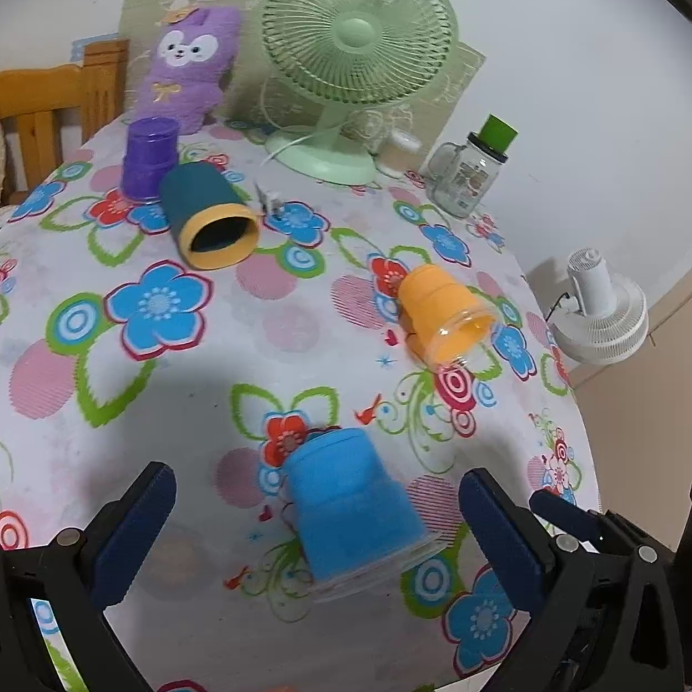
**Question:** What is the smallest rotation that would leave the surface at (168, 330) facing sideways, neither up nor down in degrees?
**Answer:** 90 degrees

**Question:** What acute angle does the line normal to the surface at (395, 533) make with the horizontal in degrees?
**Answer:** 59 degrees

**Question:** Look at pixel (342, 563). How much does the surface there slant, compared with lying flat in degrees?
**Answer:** 50 degrees

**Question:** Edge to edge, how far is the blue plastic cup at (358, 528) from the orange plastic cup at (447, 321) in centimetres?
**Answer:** 11.6 cm

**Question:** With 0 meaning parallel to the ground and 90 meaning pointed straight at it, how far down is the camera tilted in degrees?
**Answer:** 48 degrees

